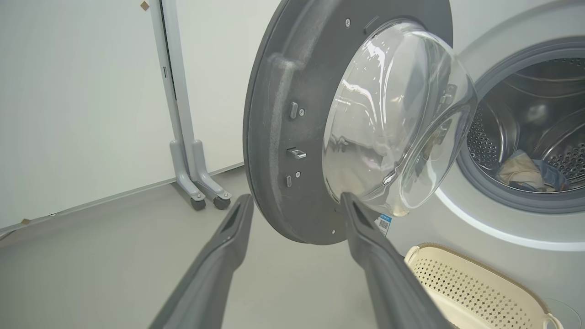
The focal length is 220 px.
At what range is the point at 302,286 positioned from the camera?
545 millimetres

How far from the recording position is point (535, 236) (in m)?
0.449

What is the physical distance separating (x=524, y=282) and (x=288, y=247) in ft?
1.887

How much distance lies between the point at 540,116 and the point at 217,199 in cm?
100.6

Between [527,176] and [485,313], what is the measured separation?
14.48 inches

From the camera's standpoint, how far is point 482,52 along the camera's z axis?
437mm

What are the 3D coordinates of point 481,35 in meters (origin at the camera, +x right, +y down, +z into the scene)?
(0.374, -0.276, 0.418)

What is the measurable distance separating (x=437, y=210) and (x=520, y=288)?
0.254m

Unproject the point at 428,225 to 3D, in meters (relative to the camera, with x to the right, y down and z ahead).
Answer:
(0.364, 0.134, 0.591)

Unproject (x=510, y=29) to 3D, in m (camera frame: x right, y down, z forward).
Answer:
(0.415, -0.278, 0.395)

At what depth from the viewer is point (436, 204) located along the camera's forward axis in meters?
0.569

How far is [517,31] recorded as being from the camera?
15.38 inches

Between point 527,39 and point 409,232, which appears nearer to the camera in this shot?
point 527,39

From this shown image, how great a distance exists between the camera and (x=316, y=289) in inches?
21.48

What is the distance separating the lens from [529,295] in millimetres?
493

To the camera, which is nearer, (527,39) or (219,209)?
(527,39)

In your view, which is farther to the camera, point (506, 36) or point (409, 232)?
point (409, 232)

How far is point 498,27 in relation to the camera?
0.400 metres

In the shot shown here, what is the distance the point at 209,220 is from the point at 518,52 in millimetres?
807

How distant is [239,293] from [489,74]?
71.3 cm

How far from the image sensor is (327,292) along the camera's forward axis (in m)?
0.542
